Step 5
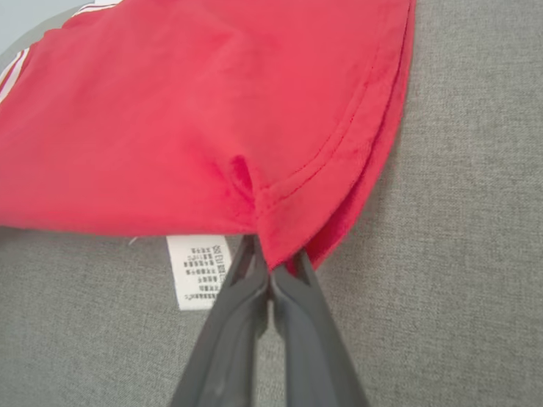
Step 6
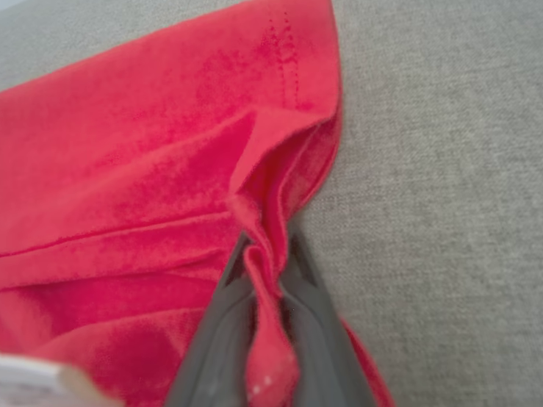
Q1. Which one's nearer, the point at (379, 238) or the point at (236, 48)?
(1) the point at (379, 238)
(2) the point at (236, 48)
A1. (1) the point at (379, 238)

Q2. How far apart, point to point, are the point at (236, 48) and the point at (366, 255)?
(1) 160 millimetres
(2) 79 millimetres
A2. (2) 79 millimetres

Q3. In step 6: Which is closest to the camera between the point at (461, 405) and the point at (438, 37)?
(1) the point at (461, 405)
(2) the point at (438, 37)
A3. (1) the point at (461, 405)

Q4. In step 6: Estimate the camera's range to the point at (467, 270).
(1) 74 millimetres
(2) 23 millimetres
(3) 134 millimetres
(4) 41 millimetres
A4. (1) 74 millimetres

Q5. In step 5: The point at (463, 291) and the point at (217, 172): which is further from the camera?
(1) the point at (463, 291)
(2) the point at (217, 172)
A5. (2) the point at (217, 172)

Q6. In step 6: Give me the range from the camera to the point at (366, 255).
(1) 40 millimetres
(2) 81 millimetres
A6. (2) 81 millimetres

